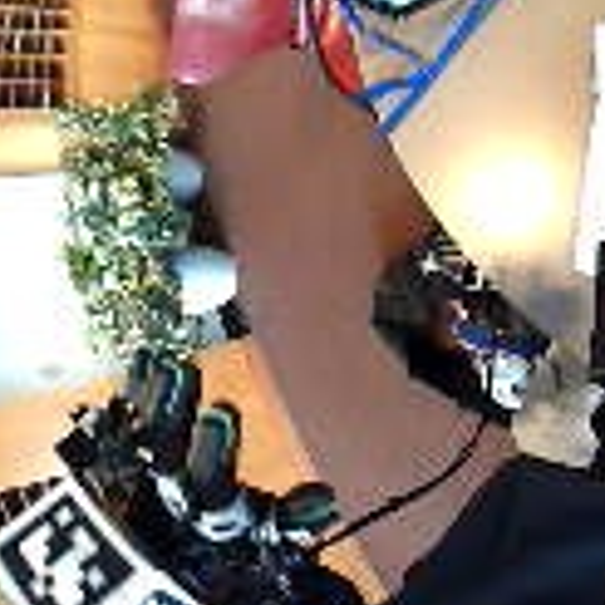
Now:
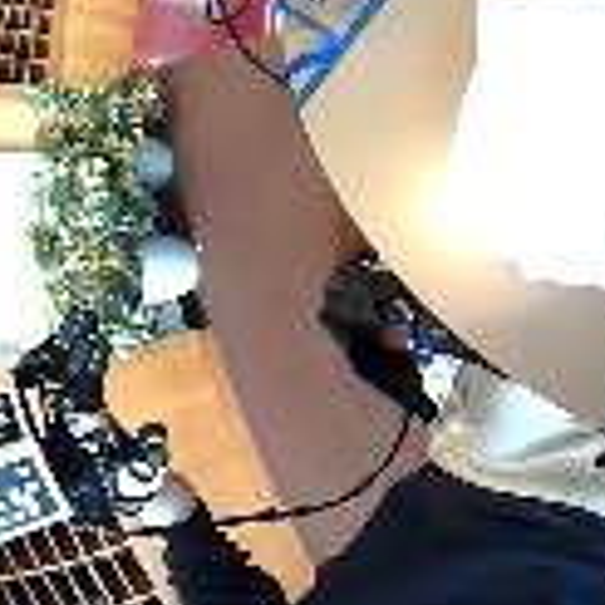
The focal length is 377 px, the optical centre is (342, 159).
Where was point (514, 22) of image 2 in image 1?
out of view
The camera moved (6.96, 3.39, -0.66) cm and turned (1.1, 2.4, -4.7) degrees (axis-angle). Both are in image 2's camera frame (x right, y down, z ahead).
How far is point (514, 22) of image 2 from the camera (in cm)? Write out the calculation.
In image 1: out of view, so can't triangulate
Depth ≈ 19.2 cm
